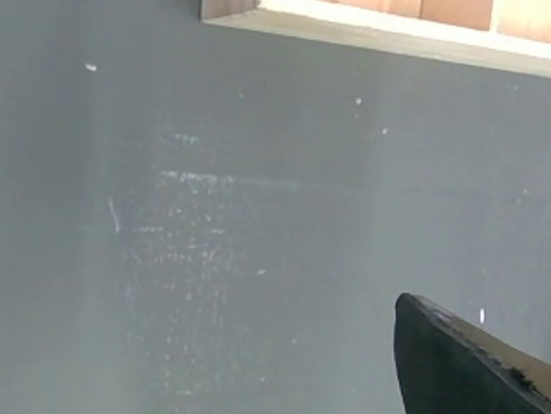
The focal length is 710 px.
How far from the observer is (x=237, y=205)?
317 mm

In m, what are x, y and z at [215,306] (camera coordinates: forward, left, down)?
(0.317, 0.027, 0.045)

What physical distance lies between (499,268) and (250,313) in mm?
154

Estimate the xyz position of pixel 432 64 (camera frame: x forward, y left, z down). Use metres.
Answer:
(0.363, -0.076, -0.070)

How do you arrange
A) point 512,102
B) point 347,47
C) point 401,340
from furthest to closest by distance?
point 512,102 > point 347,47 > point 401,340

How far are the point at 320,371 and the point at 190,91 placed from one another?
0.496 feet

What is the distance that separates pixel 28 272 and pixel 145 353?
0.211ft

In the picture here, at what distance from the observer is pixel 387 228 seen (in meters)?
0.361

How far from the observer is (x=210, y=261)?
313 millimetres

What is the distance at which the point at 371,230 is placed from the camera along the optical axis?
356 millimetres

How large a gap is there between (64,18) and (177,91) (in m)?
0.055

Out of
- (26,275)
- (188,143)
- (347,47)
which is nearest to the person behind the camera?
(26,275)

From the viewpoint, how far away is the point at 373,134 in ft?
1.146

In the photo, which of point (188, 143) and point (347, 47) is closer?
point (188, 143)

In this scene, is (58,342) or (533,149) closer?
(58,342)

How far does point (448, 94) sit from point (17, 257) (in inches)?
8.92

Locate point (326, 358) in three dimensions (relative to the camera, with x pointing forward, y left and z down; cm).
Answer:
(35.2, -2.4, 7.5)

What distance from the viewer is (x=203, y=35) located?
299 mm

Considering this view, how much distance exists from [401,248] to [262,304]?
0.270 feet

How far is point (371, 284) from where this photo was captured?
360mm

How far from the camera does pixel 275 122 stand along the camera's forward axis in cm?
32.2

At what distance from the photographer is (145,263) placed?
298 mm

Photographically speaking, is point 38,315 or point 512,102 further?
point 512,102
